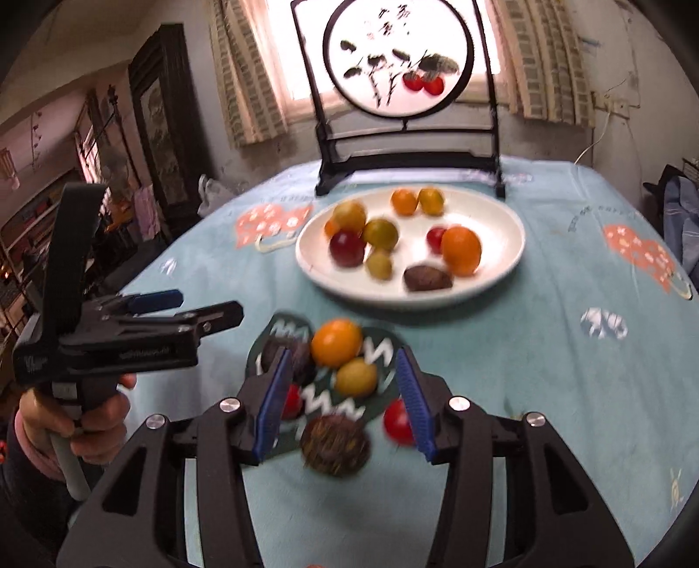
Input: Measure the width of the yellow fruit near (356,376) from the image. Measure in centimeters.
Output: approx. 2.8 centimeters
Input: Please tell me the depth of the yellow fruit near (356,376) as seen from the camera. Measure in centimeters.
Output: approx. 16.7 centimeters
